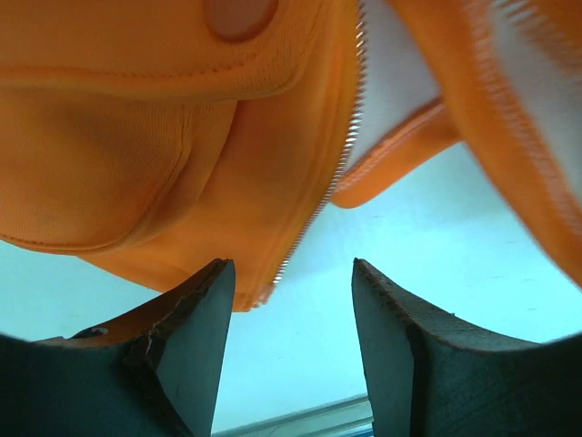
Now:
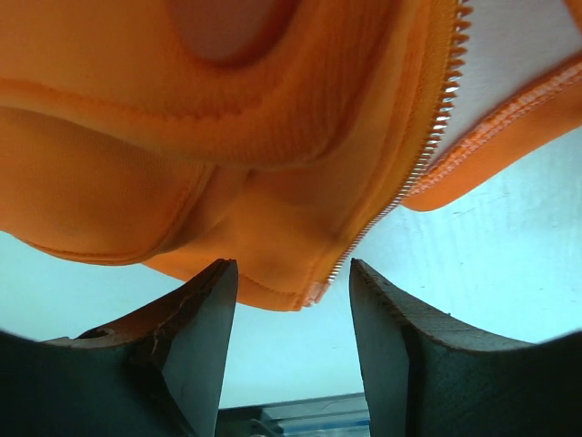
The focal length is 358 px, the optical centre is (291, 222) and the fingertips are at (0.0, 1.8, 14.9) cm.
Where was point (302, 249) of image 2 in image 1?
[252, 247]
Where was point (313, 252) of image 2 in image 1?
[262, 251]
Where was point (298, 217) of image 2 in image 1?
[248, 213]
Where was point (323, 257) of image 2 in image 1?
[270, 256]
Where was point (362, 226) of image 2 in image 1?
[304, 221]
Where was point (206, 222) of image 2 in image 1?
[176, 212]
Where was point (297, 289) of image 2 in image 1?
[247, 289]
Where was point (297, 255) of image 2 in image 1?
[248, 254]
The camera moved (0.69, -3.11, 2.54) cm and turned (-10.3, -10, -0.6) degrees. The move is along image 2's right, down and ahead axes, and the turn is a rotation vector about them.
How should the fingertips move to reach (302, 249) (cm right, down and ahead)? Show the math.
In image 1: (252, 247)
Lens distortion: small
Without the rotation = (252, 247) rotated by (10.3, 10, 0.6) degrees = (315, 182)
Shift in y = 182 − 249 = -67 px
Pixels from centre = 182 − 222 = -40 px
Depth = (focal length × move down − pixels from centre × move ahead) / shift = (358 × (-3.11) − (-40) × 2.54) / (-67) = (-1113.38 − (-101.6)) / (-67) = -1011.78 / (-67) = 15.1 cm
Right of the camera = (x − centre x) × depth / focal length = (302 − 291) × 15.1 / 358 = 0.5 cm
Down from the camera = (y − centre y) × depth / focal length = (249 − 222) × 15.1 / 358 = 1.1 cm
Offset = (right, down, depth) − fingertips = (0.5, 1.1, 15.1) − (0.0, 1.8, 14.9) = (0.5, -0.7, 0.2) cm
If I closed now, would that point be between the fingertips? maybe
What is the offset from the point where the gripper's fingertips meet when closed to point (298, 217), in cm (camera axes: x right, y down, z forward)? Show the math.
In image 1: (248, 213)
Lens distortion: small
Without the rotation = (248, 213) rotated by (10.3, 10, 0.6) degrees = (311, 148)
Shift in y = 148 − 217 = -69 px
Pixels from centre = 148 − 222 = -74 px
Depth = (focal length × move down − pixels from centre × move ahead) / shift = (358 × (-3.11) − (-74) × 2.54) / (-69) = (-1113.38 − (-187.96)) / (-69) = -925.42 / (-69) = 13.4 cm
Right of the camera = (x − centre x) × depth / focal length = (298 − 291) × 13.4 / 358 = 0.3 cm
Down from the camera = (y − centre y) × depth / focal length = (217 − 222) × 13.4 / 358 = -0.2 cm
Offset = (right, down, depth) − fingertips = (0.3, -0.2, 13.4) − (0.0, 1.8, 14.9) = (0.3, -2.0, -1.5) cm
If I closed now, would that point be between the fingertips? no
